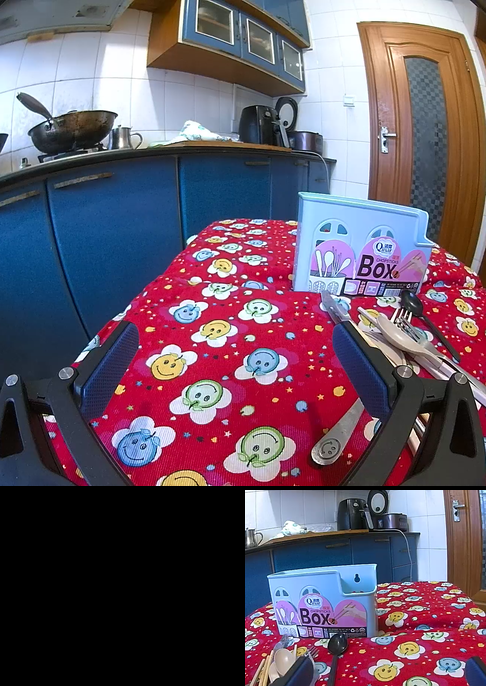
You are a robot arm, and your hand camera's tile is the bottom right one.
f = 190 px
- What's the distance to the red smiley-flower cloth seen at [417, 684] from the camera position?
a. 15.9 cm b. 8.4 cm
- a
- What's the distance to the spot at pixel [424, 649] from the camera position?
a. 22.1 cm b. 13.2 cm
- a
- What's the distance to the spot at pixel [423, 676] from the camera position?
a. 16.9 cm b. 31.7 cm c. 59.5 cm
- a
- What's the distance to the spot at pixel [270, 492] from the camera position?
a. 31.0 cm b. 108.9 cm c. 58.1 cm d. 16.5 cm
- b
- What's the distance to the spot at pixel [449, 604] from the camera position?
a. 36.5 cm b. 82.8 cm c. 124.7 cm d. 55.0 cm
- a
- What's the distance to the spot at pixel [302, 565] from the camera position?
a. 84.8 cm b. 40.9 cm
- a
